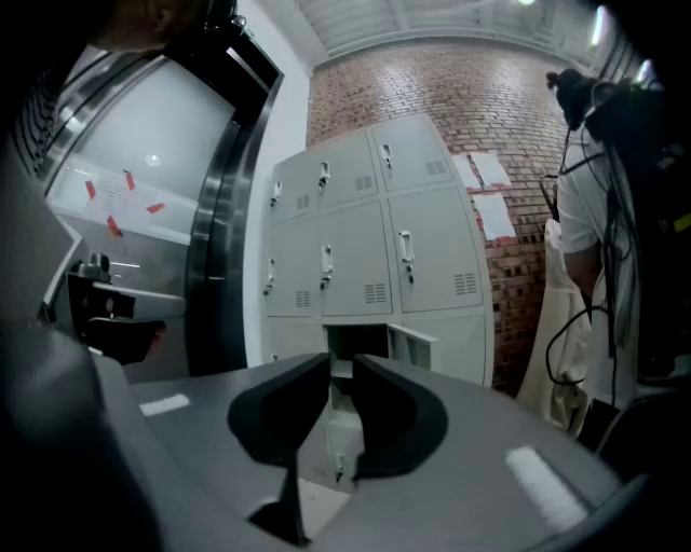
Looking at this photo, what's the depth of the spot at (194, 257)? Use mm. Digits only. 597
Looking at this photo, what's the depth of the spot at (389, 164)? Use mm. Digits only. 577
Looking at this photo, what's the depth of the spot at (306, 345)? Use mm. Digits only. 604
